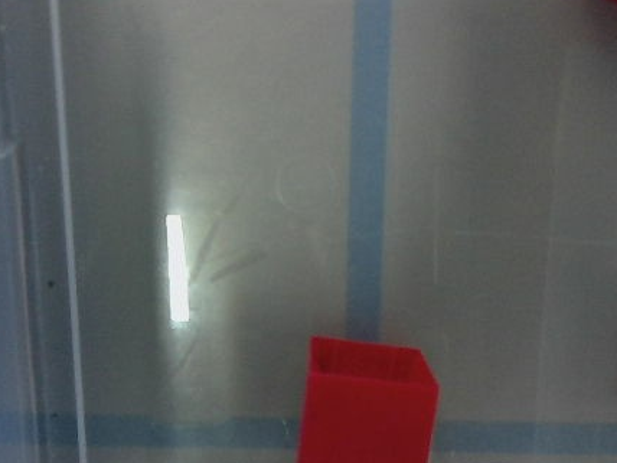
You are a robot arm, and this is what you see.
camera-to-surface at [332, 185] distance (cm)	19
lens-to-surface at [202, 277] distance (cm)	19
the surface at [206, 423] depth (from camera) (cm)	20
depth reading for the surface at [242, 137] (cm)	18
the surface at [182, 442] distance from lens (cm)	20
